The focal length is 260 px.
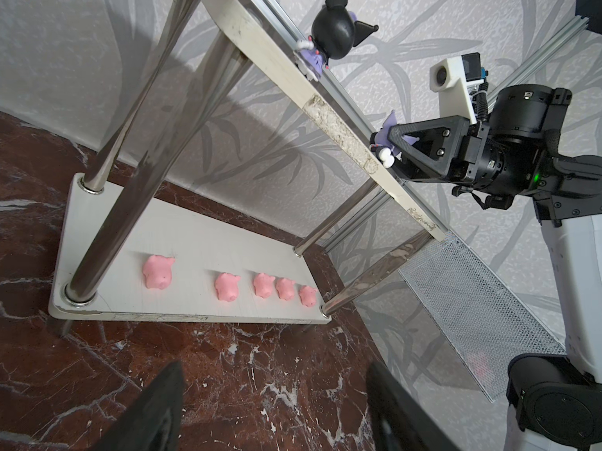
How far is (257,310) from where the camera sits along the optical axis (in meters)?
0.435

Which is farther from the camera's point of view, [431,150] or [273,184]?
[273,184]

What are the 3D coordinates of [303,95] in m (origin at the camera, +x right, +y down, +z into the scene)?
(0.001, -0.082, 0.180)

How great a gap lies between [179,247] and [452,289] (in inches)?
29.43

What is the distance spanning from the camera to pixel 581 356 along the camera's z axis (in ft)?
1.139

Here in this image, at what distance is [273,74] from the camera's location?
0.161 meters

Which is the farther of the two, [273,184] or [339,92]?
[273,184]

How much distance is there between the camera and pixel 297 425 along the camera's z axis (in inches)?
17.07

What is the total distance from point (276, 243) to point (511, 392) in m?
0.464

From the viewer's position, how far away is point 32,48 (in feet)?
1.231

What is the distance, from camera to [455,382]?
0.748 m

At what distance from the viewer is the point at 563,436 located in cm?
33.5

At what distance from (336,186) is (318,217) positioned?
136 millimetres

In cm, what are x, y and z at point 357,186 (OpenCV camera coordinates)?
(19.0, -12.7, 94.2)

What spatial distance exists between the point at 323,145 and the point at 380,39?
25.6cm

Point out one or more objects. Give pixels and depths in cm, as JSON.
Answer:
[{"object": "lilac figurine", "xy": [382, 140], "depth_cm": 33.4}]

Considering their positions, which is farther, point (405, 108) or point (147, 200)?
point (405, 108)

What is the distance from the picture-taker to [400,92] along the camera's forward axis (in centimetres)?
73.0
